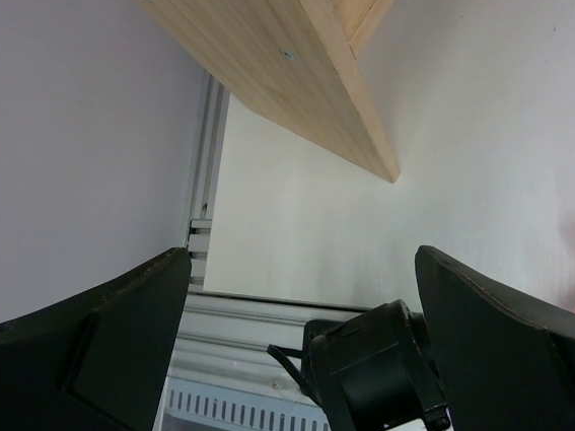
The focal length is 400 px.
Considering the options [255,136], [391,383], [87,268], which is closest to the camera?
[391,383]

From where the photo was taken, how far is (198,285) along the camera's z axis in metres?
0.465

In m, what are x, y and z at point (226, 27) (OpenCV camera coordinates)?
(-0.036, -0.112, 0.235)

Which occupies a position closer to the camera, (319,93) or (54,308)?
(54,308)

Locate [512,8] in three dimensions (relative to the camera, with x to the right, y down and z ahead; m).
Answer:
(0.223, -0.205, 0.378)

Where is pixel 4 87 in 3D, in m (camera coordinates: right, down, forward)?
(-0.232, -0.105, 0.325)

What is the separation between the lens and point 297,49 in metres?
0.204

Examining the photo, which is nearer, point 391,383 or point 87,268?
point 391,383

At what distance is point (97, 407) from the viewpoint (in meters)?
0.086

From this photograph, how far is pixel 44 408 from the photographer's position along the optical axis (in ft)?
0.228

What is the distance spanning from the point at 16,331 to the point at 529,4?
0.473m

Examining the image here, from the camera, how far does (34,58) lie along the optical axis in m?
0.346

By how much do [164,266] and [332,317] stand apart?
28.8 cm

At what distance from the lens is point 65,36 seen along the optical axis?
1.213ft

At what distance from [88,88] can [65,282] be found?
0.191 metres

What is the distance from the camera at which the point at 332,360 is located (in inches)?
9.67

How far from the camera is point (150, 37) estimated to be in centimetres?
46.3

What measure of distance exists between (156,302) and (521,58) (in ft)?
1.318

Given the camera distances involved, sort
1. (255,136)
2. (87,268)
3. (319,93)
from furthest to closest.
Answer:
(255,136) > (87,268) > (319,93)

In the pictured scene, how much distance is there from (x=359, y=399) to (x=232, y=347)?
217 millimetres

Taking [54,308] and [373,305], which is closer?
[54,308]

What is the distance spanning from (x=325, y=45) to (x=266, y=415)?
343 millimetres

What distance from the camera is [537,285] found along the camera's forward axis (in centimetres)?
32.6
